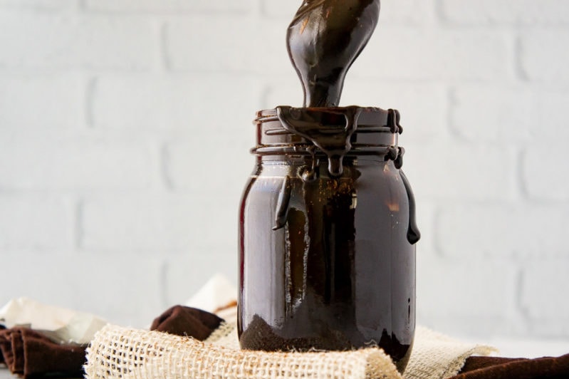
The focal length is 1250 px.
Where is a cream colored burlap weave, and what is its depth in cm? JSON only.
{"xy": [264, 369], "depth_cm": 54.2}
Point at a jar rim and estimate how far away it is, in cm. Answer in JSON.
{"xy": [363, 125], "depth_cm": 58.7}
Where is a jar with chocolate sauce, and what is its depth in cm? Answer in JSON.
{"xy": [327, 235], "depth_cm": 57.5}
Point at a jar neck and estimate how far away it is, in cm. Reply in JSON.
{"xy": [327, 133], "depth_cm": 57.6}
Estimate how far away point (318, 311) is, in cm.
57.5
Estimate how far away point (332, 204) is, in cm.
57.6
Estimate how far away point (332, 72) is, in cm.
61.1
